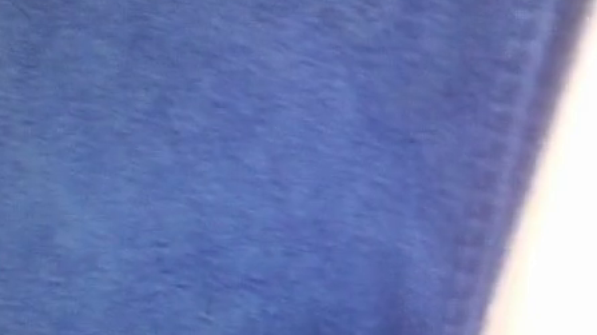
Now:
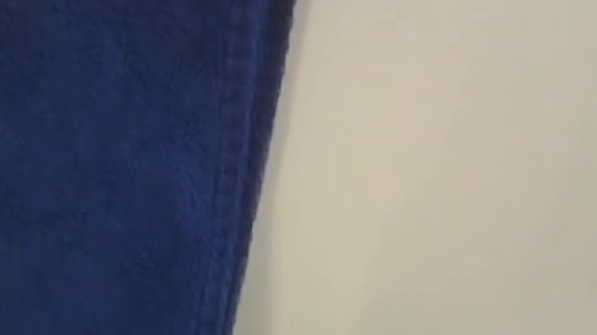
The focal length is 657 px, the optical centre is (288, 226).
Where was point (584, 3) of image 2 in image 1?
out of view
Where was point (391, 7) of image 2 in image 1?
out of view
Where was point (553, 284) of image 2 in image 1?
out of view
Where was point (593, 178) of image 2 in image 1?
out of view
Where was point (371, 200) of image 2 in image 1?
out of view
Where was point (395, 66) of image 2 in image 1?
out of view
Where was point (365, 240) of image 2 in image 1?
out of view
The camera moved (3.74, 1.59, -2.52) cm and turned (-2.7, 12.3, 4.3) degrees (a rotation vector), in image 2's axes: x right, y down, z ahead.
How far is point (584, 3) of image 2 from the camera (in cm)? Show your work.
Same point in image 1: out of view, so can't triangulate
Depth by eye ≈ 14.2 cm
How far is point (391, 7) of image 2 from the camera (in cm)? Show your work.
Same point in image 1: out of view, so can't triangulate
Depth by eye ≈ 14.4 cm
